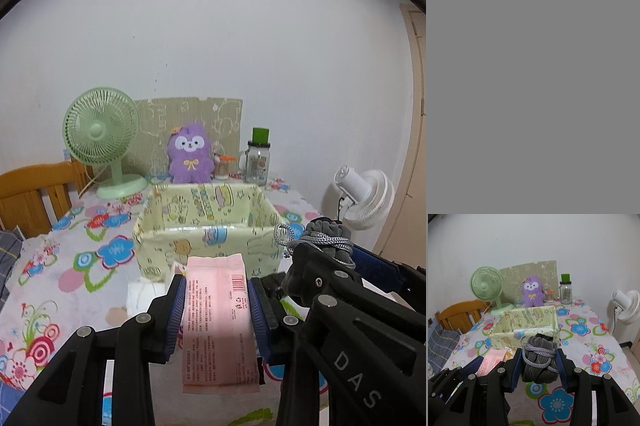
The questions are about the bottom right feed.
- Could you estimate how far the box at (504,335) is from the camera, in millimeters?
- Roughly 250 millimeters.
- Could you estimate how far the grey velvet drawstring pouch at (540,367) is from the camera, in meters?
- 0.093 meters, roughly.
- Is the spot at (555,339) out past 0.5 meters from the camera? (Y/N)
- N
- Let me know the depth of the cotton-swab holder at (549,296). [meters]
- Roughly 0.641 meters.
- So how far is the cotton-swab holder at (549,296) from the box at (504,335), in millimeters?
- I get 473 millimeters.
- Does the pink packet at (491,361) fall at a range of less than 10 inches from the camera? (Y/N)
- Y
